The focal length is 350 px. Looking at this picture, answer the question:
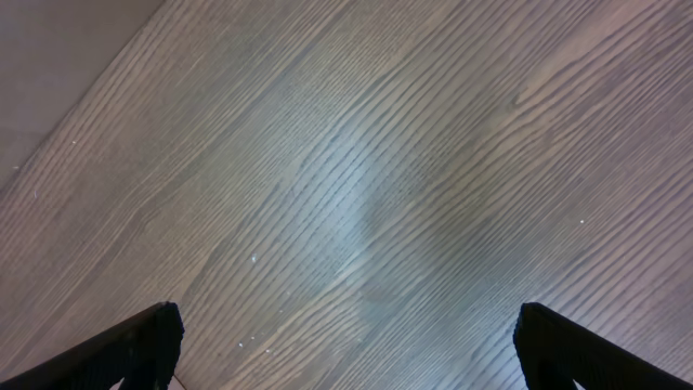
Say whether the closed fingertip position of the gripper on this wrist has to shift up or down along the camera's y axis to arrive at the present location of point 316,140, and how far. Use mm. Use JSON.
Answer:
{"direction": "up", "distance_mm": 95}

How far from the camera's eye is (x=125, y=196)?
0.431 meters

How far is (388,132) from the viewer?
1.280ft

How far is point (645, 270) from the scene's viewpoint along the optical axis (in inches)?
14.17

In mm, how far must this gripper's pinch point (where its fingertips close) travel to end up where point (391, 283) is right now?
310

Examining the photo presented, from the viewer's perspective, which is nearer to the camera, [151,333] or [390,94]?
[151,333]

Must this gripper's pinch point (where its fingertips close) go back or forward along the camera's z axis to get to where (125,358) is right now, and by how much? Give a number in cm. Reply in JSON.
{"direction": "back", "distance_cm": 2.2}

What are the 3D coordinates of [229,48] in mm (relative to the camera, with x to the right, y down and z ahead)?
(-134, -171, 411)

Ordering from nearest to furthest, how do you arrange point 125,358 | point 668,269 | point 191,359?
1. point 125,358
2. point 668,269
3. point 191,359

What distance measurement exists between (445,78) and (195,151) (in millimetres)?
300

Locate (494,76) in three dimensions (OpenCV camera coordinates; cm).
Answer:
(16.2, -12.6, 37.5)

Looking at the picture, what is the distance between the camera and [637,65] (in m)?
0.357

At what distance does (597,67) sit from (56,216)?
0.655 metres

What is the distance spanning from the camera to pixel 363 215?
39.6 centimetres

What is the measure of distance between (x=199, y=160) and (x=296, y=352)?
253mm

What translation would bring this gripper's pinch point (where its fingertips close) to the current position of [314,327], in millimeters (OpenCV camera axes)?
(-33, 120, 310)

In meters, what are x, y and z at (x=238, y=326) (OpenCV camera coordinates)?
(-0.125, 0.158, 0.417)

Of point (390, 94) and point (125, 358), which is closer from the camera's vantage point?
point (125, 358)

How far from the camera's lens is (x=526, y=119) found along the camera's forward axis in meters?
0.372

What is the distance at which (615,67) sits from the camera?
0.360m

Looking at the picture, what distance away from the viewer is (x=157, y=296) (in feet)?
1.407

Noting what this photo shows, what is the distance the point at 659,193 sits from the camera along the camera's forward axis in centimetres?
35.7

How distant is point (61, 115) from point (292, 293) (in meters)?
0.364

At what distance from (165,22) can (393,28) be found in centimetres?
27.3

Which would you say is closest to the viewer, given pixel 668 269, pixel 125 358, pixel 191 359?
pixel 125 358

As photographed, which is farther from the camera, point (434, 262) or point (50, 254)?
point (50, 254)
